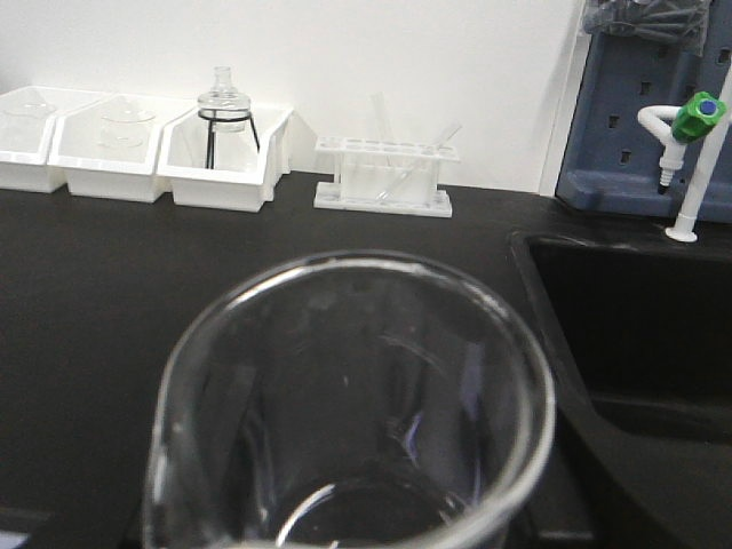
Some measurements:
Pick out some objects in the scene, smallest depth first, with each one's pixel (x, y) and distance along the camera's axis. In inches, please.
- white lab faucet: [653, 118], 29.0 in
- white plastic bin: [241, 178], 32.1 in
- black metal tripod: [213, 119], 33.2 in
- clear glass flask: [223, 102], 33.5 in
- black sink: [636, 335], 35.2 in
- white plastic bin: [109, 148], 35.5 in
- white plastic bin: [29, 114], 37.4 in
- blue pegboard: [610, 164], 38.2 in

